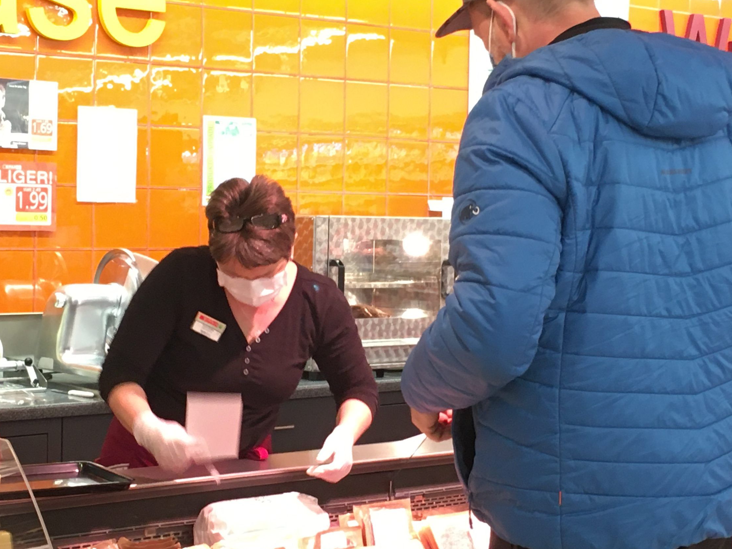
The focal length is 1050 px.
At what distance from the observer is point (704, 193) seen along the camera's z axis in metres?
1.36

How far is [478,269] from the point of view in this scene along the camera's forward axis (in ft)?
4.16

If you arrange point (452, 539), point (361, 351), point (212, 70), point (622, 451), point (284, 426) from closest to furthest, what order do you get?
point (622, 451) → point (452, 539) → point (361, 351) → point (284, 426) → point (212, 70)

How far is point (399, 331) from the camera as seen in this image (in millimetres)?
4885

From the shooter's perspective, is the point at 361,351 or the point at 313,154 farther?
the point at 313,154

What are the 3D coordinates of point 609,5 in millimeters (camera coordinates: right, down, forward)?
(1470, -1623, 6284)

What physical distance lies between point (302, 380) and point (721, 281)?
3.23 m

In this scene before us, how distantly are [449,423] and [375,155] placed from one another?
3.93 m

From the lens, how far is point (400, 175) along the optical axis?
558cm

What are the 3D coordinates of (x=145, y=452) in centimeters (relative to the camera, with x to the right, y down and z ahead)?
(-54, 43, 260)

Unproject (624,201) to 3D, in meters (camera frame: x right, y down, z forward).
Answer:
(0.32, -0.09, 1.31)

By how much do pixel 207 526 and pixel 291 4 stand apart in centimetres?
365

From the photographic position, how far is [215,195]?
8.05 ft

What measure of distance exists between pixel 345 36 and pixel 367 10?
19cm

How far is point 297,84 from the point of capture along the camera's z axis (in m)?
5.25

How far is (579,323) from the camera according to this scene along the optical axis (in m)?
1.30

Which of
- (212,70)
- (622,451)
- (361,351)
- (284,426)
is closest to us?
(622,451)

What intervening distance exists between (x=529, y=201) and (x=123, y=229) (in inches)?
152

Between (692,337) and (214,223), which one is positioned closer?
(692,337)

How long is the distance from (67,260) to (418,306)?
5.36 ft

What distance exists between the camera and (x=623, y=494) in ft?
4.28

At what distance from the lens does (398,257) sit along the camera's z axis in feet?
16.4

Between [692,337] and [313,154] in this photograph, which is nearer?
[692,337]
